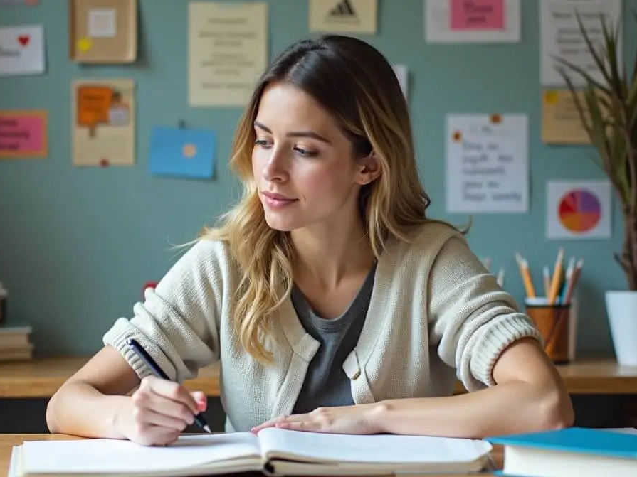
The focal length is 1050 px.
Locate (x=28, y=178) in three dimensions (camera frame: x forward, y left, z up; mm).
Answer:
(2570, 715, 149)

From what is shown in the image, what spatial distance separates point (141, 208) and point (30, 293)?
34 centimetres

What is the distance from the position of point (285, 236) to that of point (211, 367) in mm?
645

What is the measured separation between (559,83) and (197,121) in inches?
36.0

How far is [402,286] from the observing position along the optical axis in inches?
67.8

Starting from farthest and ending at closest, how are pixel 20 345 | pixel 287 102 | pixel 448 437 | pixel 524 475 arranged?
pixel 20 345 > pixel 287 102 > pixel 448 437 > pixel 524 475

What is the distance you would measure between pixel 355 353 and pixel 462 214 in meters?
1.03

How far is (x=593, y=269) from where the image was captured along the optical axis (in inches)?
105

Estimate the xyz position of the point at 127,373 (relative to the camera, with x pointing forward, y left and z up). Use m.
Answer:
(1.62, 0.29, -0.21)

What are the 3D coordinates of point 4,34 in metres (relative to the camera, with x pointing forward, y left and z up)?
(2.55, 0.77, 0.50)

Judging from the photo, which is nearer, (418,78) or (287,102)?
(287,102)

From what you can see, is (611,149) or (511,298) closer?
(511,298)

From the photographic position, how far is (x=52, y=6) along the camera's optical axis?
2.57 meters

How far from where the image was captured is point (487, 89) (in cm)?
263

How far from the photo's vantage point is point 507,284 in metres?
2.64

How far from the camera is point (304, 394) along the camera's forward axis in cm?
170

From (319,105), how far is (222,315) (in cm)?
38

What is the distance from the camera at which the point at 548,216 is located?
104 inches

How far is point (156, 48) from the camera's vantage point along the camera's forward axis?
258 centimetres

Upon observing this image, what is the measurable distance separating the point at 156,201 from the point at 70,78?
0.37 meters

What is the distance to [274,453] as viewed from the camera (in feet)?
3.85

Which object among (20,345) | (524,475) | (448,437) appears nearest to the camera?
(524,475)

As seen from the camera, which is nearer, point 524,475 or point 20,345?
point 524,475
